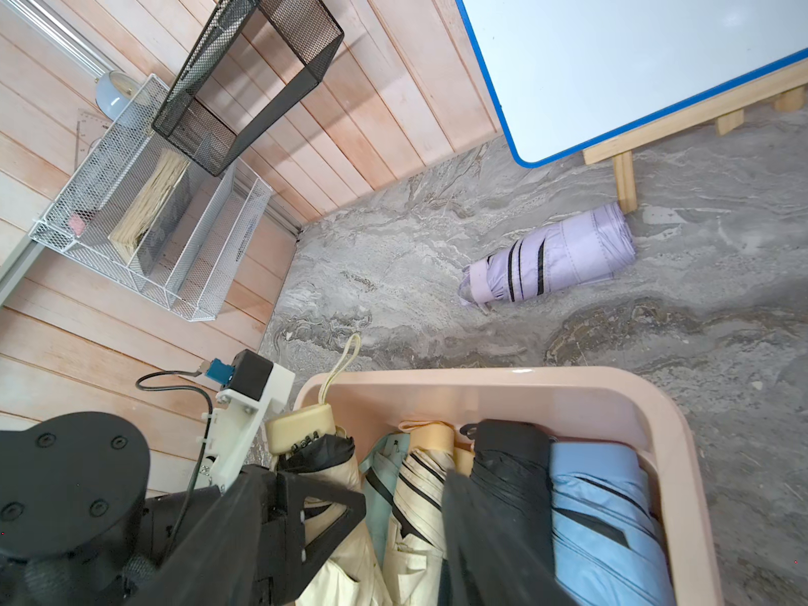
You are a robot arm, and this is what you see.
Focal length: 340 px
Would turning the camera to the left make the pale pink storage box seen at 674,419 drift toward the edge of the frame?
yes
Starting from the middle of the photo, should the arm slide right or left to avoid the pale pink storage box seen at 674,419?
left
